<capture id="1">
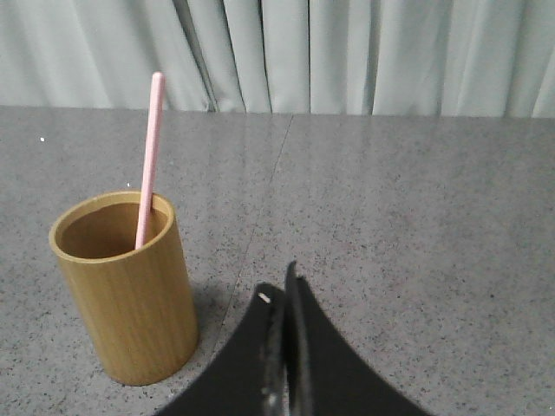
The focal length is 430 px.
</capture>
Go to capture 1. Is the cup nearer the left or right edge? left
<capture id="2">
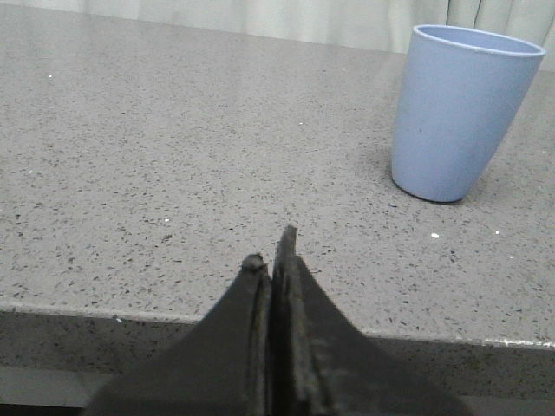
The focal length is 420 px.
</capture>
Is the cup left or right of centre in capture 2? right
